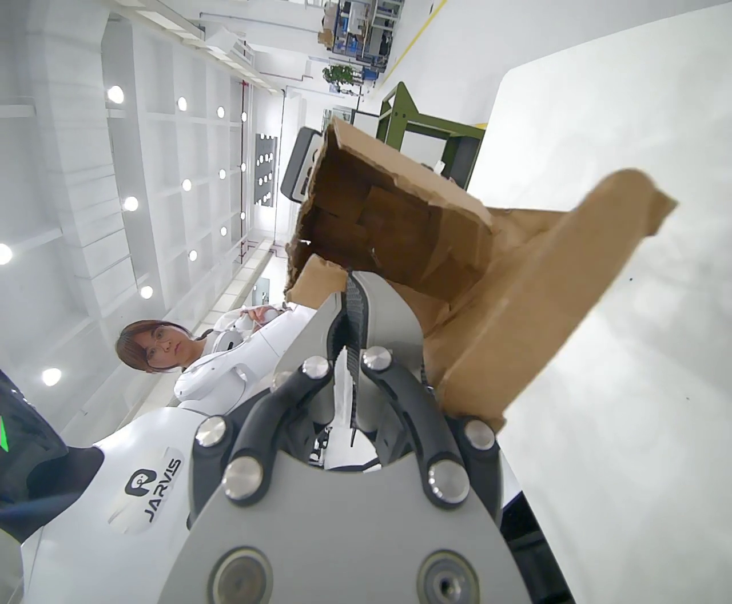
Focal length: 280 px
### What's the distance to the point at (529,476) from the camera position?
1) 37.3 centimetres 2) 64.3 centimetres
1) 37.3 centimetres

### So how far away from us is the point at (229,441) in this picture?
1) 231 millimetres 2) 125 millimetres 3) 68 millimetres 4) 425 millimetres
3) 68 millimetres

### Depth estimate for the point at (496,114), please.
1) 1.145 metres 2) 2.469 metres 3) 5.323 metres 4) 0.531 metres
4) 0.531 metres

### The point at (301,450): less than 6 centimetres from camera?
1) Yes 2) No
2) No

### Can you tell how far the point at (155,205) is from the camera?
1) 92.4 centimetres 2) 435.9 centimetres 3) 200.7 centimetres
2) 435.9 centimetres

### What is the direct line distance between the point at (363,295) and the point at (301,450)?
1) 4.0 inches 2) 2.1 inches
2) 2.1 inches

